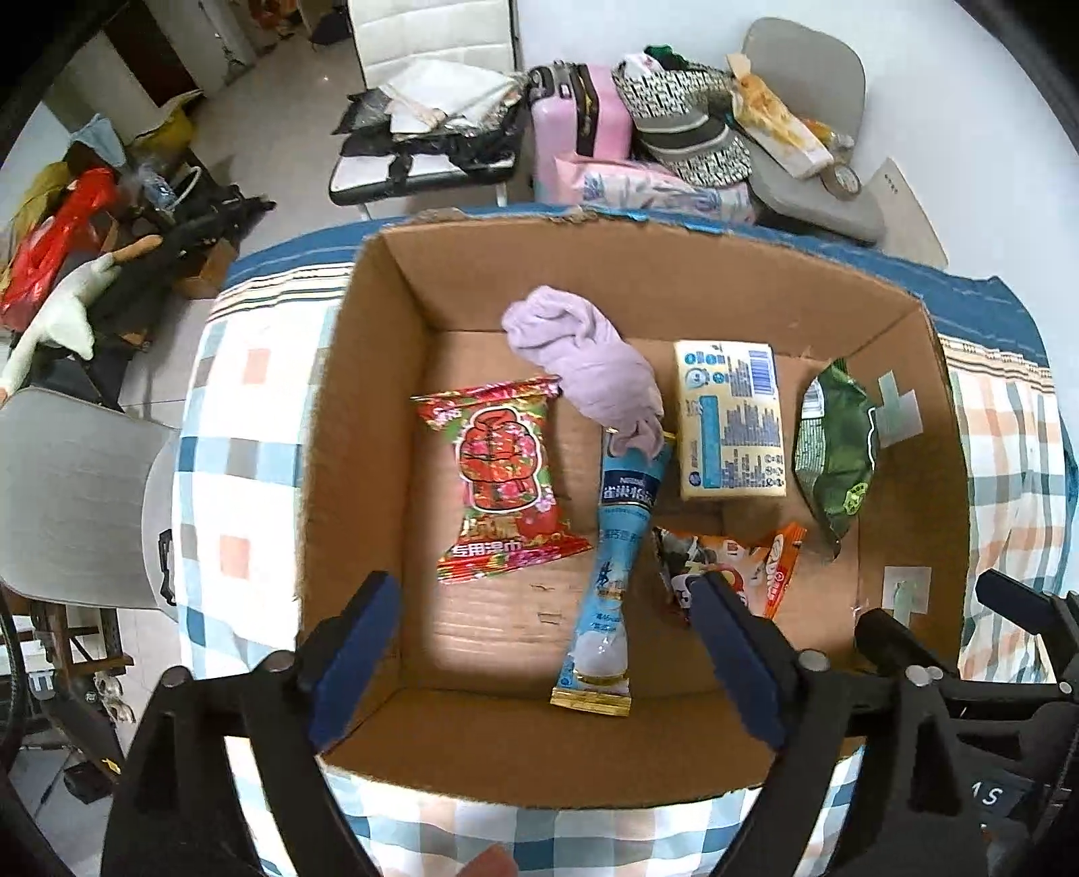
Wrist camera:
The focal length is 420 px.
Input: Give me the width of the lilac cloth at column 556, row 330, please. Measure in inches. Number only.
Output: 1.8
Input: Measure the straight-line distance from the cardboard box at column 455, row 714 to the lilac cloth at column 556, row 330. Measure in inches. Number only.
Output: 8.6
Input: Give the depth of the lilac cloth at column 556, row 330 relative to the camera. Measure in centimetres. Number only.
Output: 21.8
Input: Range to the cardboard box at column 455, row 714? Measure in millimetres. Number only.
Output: 193
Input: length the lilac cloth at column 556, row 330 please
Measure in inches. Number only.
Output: 4.2
